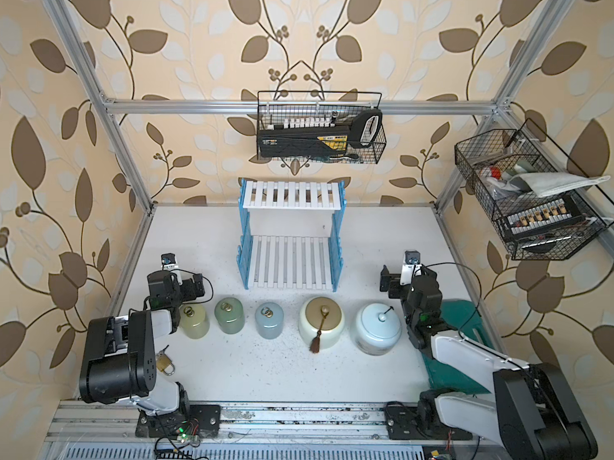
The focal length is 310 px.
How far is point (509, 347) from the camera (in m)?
0.915
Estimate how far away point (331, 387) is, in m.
0.815
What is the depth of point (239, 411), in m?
0.775
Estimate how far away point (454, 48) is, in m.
0.823
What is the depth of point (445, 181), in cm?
116.9
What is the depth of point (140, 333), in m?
0.485
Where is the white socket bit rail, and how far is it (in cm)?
(289, 124), 84.5 cm
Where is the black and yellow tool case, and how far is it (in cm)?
(364, 132), 88.4 cm
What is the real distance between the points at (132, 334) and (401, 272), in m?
0.629
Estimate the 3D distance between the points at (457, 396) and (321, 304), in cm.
35.8
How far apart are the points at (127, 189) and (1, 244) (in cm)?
55.0
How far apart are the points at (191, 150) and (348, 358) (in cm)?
83.7
